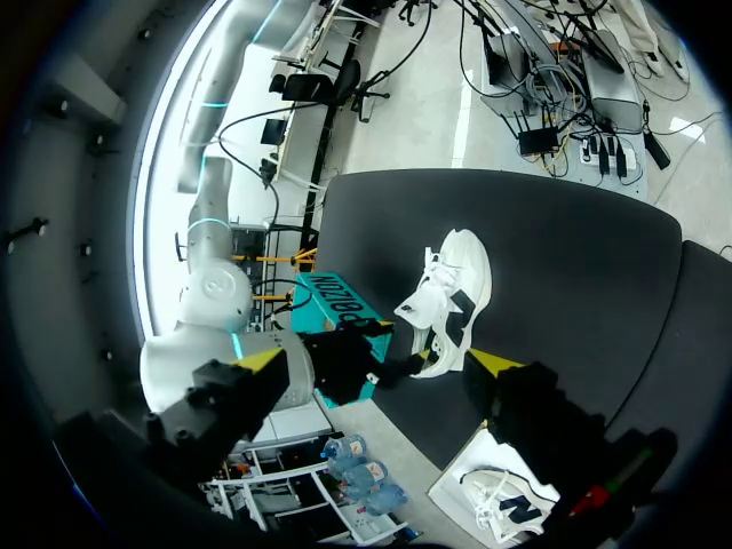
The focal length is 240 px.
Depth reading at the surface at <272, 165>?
2.50 m
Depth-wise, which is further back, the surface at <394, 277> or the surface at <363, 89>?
the surface at <363, 89>
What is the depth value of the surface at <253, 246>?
2.66 m
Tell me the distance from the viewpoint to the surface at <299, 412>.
2.78 m
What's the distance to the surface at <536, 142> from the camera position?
0.79 m
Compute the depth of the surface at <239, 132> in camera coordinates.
2.34 m
